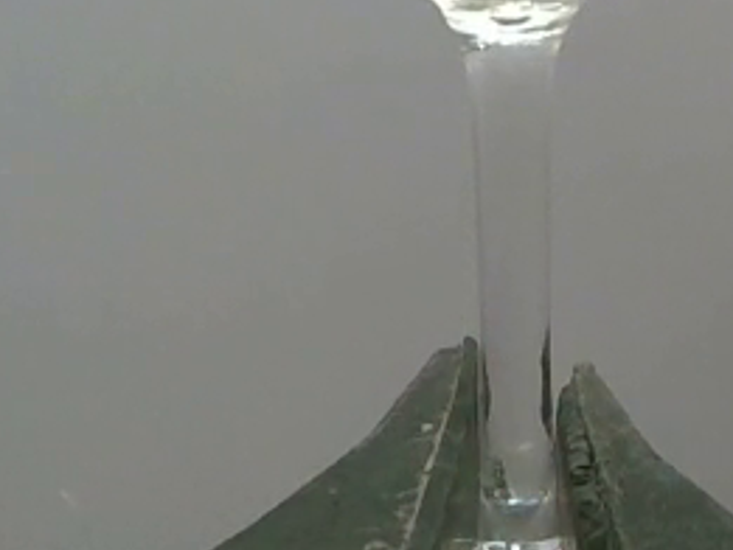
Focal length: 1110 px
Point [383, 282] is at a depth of 0.728 m.
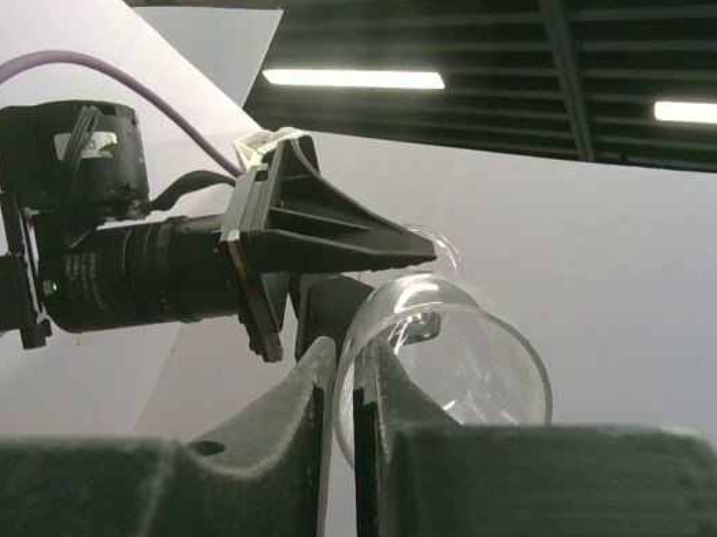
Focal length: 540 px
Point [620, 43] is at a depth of 2.005 m.
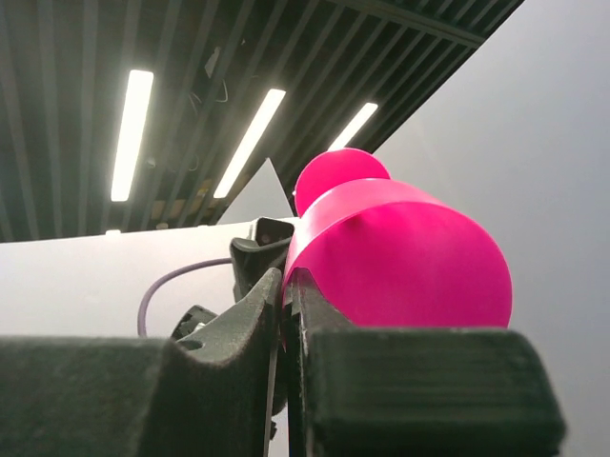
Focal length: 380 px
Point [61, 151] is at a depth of 2.322 m.
